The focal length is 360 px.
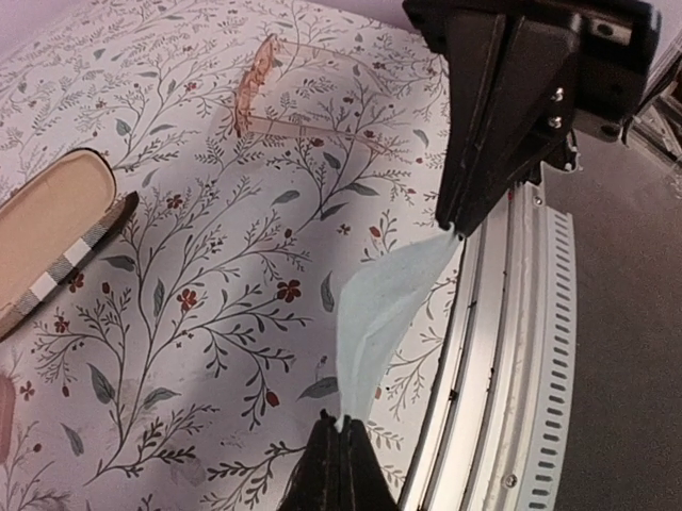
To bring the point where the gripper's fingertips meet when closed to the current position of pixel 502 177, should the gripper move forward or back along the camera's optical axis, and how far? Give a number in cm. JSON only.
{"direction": "forward", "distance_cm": 2.7}

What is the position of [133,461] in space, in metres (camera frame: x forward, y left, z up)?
(0.180, 0.130, -0.135)

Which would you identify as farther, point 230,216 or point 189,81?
point 189,81

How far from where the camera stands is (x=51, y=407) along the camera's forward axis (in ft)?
0.595

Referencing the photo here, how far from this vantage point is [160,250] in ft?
0.837

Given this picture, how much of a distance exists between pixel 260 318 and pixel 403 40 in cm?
45.9

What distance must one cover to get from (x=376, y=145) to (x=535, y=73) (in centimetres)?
25.9

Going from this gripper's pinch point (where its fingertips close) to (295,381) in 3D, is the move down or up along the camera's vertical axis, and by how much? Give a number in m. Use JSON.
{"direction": "down", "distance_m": 0.034}

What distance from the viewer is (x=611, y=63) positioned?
0.095 meters

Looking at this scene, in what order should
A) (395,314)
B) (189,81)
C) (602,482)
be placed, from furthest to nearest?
(189,81)
(602,482)
(395,314)

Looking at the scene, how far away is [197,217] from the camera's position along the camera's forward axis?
27.5cm

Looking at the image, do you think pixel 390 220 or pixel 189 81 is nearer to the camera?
pixel 390 220

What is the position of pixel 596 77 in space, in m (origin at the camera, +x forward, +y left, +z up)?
(0.105, -0.100, 0.067)

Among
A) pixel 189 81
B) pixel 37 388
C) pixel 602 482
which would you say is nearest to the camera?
pixel 37 388

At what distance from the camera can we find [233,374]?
0.729 feet

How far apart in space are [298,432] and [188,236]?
165 millimetres

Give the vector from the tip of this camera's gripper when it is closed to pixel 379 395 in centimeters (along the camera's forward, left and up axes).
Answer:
(13.8, -2.8, -4.6)

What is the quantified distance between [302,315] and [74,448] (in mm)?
190

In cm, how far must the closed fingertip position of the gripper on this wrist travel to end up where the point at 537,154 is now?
13.0

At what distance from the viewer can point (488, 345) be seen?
0.261 metres

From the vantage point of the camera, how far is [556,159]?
1.303ft

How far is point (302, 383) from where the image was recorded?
0.746 ft

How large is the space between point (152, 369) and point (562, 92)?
0.876 feet

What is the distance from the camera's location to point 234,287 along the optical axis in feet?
0.826

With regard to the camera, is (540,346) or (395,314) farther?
(540,346)

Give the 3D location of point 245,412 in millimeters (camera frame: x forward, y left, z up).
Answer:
(211, 59, -103)

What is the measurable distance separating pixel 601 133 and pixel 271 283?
0.225m
